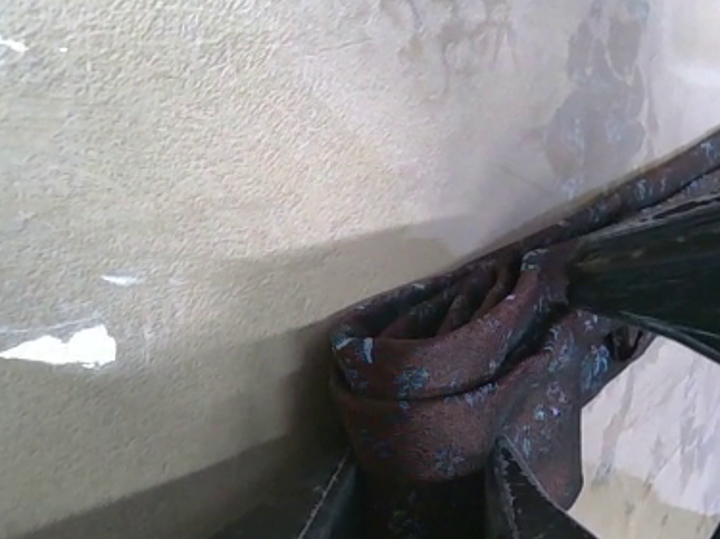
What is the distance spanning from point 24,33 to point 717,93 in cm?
32.6

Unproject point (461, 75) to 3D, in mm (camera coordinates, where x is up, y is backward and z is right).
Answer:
(44, -172, 23)

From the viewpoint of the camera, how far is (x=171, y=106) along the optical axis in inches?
4.50

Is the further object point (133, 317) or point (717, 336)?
point (717, 336)

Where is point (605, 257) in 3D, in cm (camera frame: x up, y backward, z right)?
(0.3, -15.4, 5.2)

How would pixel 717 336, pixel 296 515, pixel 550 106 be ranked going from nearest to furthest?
pixel 296 515
pixel 717 336
pixel 550 106

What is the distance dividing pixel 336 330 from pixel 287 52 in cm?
4.8

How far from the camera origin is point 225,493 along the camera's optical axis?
0.129 m

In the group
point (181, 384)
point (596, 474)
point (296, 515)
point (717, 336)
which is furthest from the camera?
point (596, 474)

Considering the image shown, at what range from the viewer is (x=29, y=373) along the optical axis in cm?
10.2

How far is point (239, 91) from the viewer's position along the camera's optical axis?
123 mm

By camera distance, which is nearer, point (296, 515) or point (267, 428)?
point (296, 515)

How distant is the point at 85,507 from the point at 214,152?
55 millimetres

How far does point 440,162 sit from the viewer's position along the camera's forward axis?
0.169 metres

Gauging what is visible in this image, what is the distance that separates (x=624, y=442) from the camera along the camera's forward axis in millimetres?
296

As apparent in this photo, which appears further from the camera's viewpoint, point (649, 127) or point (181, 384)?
point (649, 127)

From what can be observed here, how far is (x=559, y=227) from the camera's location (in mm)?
214

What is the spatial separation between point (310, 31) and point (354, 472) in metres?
0.075

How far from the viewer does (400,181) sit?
0.158 meters

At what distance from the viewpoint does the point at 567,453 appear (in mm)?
175

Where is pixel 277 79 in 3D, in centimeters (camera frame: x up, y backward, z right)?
(3.1, -12.9, -1.3)

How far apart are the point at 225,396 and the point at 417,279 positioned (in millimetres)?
56

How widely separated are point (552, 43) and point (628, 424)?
0.168 m
